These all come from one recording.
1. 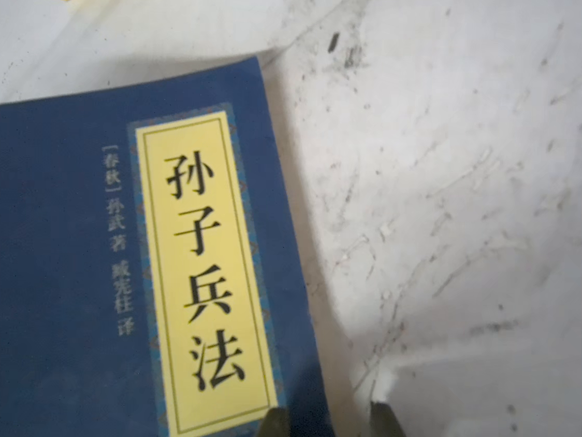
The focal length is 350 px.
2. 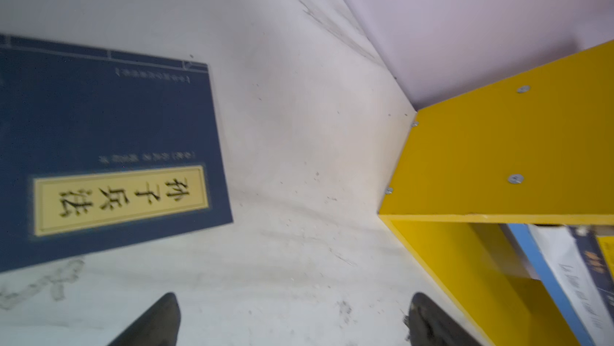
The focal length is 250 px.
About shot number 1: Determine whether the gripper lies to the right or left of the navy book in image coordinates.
right

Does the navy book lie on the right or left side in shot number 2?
left

